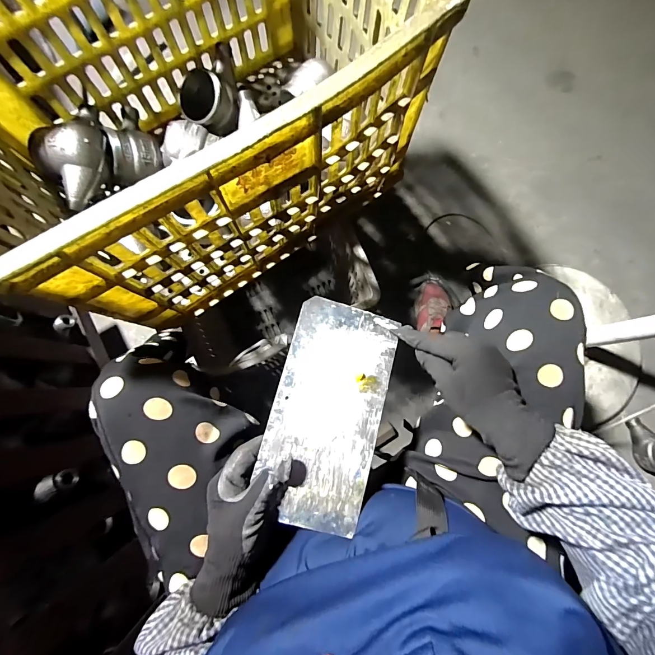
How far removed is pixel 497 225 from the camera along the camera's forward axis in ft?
2.927

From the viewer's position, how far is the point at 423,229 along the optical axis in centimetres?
88.2

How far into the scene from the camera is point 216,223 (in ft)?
1.190

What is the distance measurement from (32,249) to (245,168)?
0.576 ft

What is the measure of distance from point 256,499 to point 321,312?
20.2 centimetres

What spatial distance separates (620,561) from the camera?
0.267 meters

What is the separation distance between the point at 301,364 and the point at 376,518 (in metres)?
0.176

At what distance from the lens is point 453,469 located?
0.405 meters

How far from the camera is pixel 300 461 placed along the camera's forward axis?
35.9 cm

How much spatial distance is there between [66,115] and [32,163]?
0.090 metres

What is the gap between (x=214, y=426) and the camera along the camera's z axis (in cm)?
39.8

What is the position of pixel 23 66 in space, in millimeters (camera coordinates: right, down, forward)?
(-378, -324, 427)

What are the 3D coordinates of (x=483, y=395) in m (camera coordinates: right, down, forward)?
(0.147, 0.064, 0.323)

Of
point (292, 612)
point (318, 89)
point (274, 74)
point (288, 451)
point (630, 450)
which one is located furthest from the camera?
point (630, 450)

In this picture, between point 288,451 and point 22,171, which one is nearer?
point 288,451

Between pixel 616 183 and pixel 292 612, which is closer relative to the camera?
pixel 292 612

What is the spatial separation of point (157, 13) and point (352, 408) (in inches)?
22.96

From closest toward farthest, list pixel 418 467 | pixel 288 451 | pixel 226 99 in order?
pixel 288 451, pixel 418 467, pixel 226 99

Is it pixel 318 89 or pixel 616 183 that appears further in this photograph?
pixel 616 183

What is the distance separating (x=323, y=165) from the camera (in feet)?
1.212

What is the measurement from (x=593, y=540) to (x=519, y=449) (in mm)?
81

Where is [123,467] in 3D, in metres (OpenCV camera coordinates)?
(-0.215, 0.148, 0.361)

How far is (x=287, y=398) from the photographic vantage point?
1.206 ft
